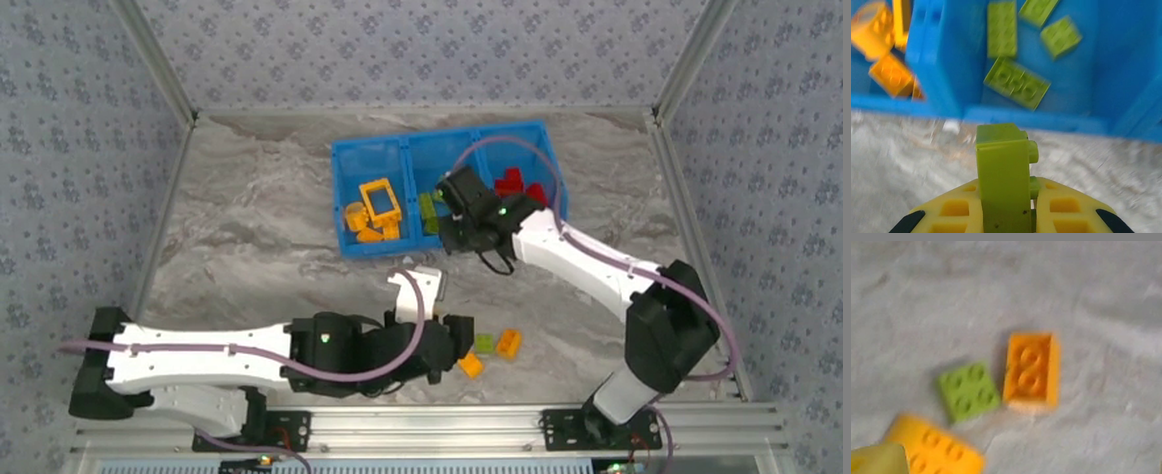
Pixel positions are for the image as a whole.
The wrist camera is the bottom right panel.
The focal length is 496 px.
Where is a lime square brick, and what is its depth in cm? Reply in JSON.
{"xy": [967, 388], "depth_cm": 31.4}
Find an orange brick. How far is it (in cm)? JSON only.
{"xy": [1030, 367], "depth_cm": 33.2}
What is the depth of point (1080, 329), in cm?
38.6
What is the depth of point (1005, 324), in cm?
36.2
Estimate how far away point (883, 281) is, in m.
0.338
